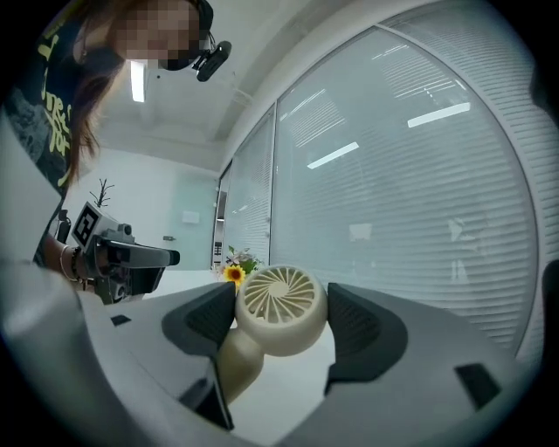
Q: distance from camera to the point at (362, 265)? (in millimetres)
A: 382
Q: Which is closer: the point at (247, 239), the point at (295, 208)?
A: point at (295, 208)
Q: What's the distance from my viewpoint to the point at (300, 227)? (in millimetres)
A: 634
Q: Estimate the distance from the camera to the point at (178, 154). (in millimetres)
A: 2102
